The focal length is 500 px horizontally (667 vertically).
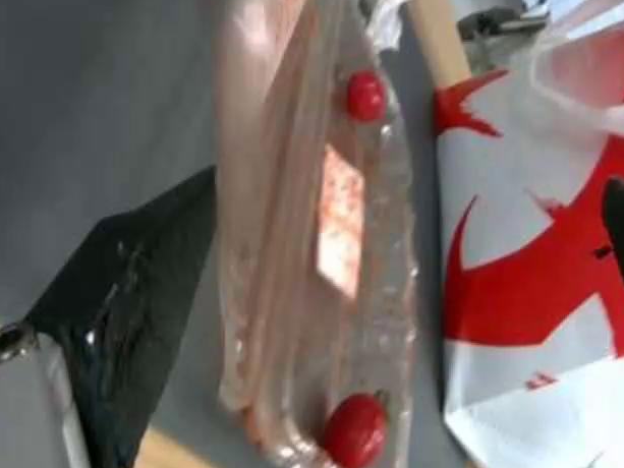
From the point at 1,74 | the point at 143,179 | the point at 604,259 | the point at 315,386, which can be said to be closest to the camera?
the point at 1,74

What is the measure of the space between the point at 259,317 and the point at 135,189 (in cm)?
5.2

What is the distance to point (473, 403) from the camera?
363 mm

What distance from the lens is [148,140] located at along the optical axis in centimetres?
17.3

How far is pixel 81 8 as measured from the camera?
0.159m

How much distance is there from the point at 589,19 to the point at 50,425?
40.7 centimetres

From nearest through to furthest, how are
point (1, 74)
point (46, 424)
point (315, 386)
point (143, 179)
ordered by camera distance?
point (46, 424) < point (1, 74) < point (143, 179) < point (315, 386)

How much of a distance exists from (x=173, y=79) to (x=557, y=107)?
280 millimetres

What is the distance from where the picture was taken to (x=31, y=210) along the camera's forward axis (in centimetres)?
13.6

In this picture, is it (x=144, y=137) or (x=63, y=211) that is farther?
(x=144, y=137)

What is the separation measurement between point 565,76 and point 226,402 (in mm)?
313

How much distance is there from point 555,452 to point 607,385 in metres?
0.068

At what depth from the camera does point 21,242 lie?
0.436ft

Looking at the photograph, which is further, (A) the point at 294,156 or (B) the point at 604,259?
(B) the point at 604,259

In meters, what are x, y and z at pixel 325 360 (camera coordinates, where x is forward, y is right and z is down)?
(0.231, 0.007, 0.043)

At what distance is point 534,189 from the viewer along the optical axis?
14.45 inches

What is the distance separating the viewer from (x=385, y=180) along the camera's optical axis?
0.294m

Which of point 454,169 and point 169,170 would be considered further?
point 454,169

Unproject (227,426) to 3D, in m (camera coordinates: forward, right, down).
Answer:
(0.183, -0.029, 0.051)

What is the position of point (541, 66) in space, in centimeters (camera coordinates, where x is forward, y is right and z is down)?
(36.3, 17.8, -9.8)

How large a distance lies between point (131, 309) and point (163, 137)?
0.100 meters

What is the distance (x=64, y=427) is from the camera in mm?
73

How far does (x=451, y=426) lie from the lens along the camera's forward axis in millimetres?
375
